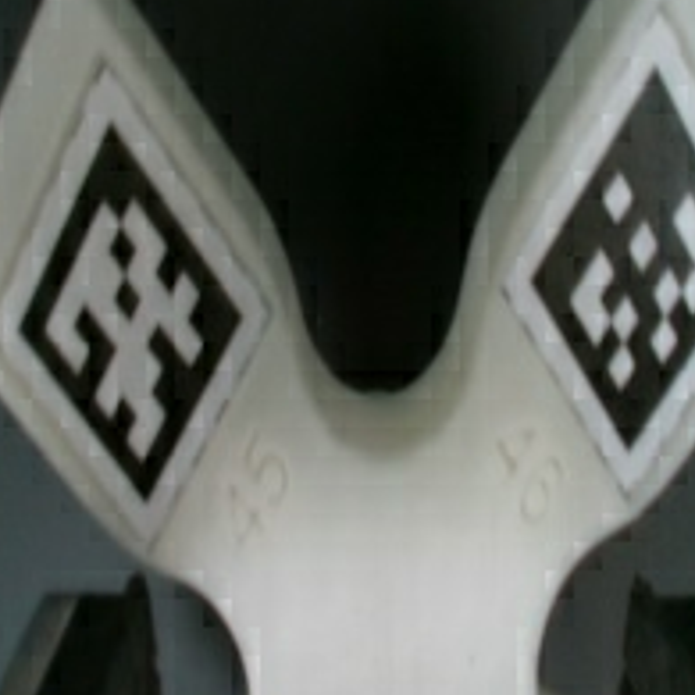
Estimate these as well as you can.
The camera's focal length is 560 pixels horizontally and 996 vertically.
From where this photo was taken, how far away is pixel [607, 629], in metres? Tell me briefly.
I'd estimate 0.126 m.

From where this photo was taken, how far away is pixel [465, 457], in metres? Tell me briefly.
I'd estimate 0.073 m.

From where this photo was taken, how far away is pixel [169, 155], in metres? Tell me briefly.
I'd estimate 0.068 m.

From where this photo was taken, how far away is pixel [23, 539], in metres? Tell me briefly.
I'd estimate 0.120 m.

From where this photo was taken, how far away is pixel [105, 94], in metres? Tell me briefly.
I'd estimate 0.067 m.

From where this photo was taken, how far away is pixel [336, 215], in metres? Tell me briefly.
I'd estimate 0.109 m.

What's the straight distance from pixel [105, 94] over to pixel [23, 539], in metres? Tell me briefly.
Estimated: 0.078 m.

